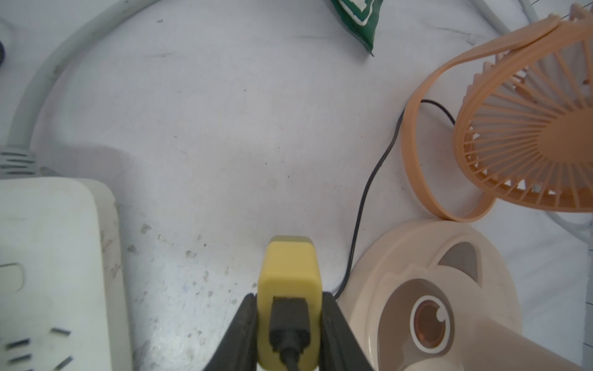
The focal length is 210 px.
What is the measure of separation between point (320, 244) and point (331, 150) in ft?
0.237

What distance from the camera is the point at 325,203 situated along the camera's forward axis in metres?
0.169

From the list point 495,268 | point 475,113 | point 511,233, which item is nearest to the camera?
point 475,113

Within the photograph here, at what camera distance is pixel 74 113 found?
0.396 ft

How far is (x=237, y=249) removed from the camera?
14.6 centimetres

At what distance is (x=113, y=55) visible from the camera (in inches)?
5.03

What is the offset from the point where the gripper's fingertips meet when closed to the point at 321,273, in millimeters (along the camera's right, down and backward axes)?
(23, 15, -70)

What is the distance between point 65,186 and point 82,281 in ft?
0.140

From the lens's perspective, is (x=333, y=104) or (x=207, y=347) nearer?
(x=207, y=347)

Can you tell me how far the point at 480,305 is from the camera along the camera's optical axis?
18.2 cm

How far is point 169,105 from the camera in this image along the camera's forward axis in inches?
5.37

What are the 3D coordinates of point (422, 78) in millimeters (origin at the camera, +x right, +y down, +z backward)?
(131, -99, -206)

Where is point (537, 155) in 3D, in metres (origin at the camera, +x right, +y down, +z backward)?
(0.183, -0.021, -0.154)

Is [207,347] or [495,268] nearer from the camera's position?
[207,347]

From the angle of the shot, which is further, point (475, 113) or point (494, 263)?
point (494, 263)

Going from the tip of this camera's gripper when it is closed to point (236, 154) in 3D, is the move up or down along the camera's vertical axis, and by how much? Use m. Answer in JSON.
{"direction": "up", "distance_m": 0.071}

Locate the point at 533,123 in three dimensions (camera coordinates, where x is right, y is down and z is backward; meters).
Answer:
(0.165, -0.040, -0.141)

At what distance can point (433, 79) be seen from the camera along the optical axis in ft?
0.588

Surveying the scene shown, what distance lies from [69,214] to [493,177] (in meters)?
0.291

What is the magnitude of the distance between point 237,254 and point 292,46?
6.06 inches

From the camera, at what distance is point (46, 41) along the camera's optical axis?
0.118 metres

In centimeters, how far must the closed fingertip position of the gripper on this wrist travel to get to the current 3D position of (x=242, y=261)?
6.2

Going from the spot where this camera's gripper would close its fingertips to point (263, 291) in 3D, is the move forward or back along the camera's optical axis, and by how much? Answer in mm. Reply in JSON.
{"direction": "back", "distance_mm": 17}

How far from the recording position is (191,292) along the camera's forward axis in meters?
0.136

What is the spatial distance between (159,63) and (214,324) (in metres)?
0.165

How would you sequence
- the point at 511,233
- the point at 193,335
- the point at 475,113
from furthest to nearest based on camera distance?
1. the point at 511,233
2. the point at 475,113
3. the point at 193,335

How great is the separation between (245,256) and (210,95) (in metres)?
0.108
